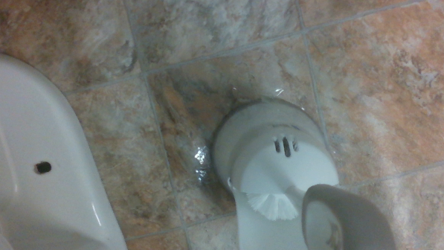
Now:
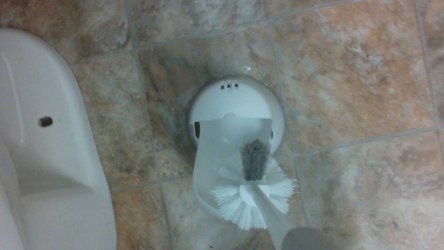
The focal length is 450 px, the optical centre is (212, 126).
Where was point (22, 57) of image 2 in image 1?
[6, 90]
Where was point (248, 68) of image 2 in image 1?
[281, 91]
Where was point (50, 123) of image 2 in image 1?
[49, 169]
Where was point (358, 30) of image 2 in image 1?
[408, 40]
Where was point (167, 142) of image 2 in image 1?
[190, 181]
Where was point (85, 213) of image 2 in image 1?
out of view
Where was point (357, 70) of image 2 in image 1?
[408, 88]
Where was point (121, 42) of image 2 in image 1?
[126, 65]
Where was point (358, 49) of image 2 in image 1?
[408, 63]
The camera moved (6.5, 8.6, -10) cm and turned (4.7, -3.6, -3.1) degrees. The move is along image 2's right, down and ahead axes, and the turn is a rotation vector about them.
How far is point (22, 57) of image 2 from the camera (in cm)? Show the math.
Match in image 1: (6, 90)
Lens distortion: small
With the camera's turn undone = (6, 90) rotated by (-4.7, 3.6, 3.1) degrees = (41, 117)
Shift in y = 117 − 57 = 60 px
Pixels from centre = 117 − 126 = -9 px
Depth = (focal length × move down − pixels from centre × move ahead) ÷ shift = (450 × 8.6 − (-9) × (-10)) ÷ 60 = (3870 − 90) ÷ 60 = 3780 ÷ 60 = 63.0 cm
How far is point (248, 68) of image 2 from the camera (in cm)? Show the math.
Match in image 1: (281, 91)
Lens distortion: small
With the camera's turn undone = (281, 91) rotated by (-4.7, 3.6, 3.1) degrees = (311, 132)
Shift in y = 132 − 68 = 64 px
Pixels from centre = 132 − 126 = 6 px
Depth = (focal length × move down − pixels from centre × move ahead) ÷ shift = (450 × 8.6 − 6 × (-10)) ÷ 64 = (3870 − (-60)) ÷ 64 = 3930 ÷ 64 = 61.4 cm
